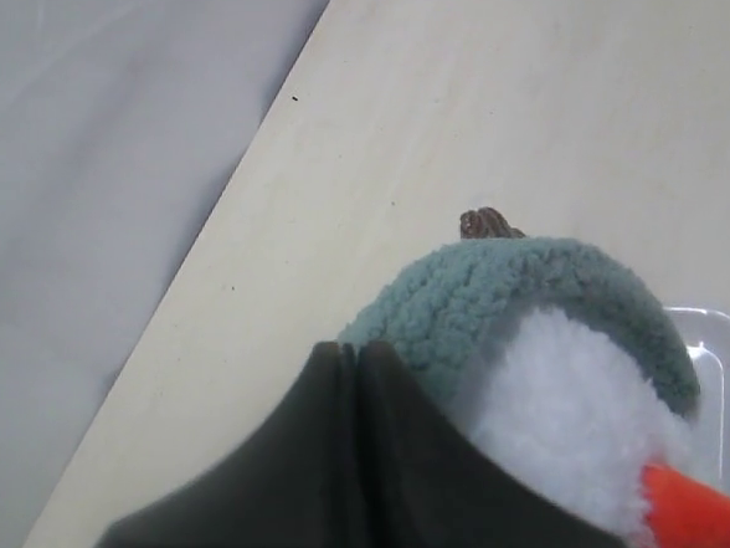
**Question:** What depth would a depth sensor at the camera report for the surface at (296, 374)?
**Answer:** Depth: 38.9 centimetres.

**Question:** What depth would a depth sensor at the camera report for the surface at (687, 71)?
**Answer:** Depth: 37.8 centimetres.

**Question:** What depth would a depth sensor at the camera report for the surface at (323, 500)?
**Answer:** Depth: 6.5 centimetres.

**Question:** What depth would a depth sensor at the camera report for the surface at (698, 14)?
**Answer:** Depth: 39.5 centimetres.

